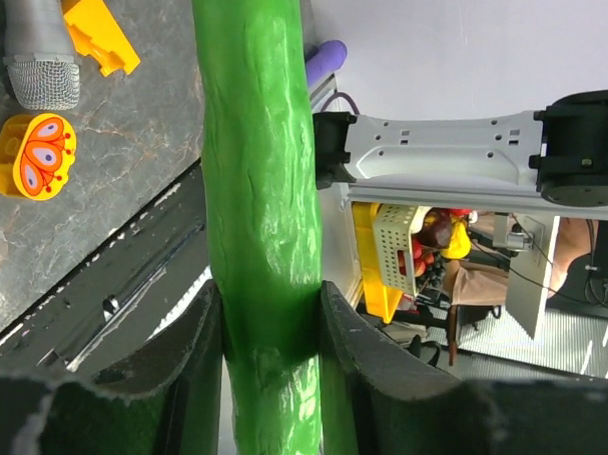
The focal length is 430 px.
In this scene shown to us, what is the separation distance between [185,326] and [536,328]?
1.076 m

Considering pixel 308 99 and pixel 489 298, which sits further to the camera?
pixel 489 298

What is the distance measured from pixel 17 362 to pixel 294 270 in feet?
1.023

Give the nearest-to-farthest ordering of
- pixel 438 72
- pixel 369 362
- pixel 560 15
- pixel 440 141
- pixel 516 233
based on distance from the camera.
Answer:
pixel 369 362 < pixel 440 141 < pixel 560 15 < pixel 438 72 < pixel 516 233

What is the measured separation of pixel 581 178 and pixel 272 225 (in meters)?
0.376

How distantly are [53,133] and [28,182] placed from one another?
40mm

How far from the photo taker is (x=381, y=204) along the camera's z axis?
947 millimetres

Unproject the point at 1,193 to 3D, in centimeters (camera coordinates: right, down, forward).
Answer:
(-21.7, -2.4, 29.6)

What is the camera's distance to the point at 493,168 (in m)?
0.434

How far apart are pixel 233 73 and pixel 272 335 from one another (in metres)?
0.066

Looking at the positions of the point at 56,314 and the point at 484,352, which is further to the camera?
the point at 484,352

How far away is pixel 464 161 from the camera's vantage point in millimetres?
444

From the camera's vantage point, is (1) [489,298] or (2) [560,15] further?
(1) [489,298]

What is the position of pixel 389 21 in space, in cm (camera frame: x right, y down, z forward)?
(13.8, -33.8, 71.3)

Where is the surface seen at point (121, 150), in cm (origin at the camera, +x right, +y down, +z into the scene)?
(-17.0, -7.2, 39.1)

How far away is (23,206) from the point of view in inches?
12.35

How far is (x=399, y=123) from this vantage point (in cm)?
47.8

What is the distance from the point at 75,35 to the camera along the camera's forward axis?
12.41 inches

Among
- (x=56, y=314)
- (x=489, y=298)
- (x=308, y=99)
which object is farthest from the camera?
(x=489, y=298)

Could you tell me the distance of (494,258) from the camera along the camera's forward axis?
1.111 metres

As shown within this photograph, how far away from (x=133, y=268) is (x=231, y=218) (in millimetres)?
338

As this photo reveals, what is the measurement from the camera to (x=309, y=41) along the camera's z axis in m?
0.713

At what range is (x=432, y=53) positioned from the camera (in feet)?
2.359
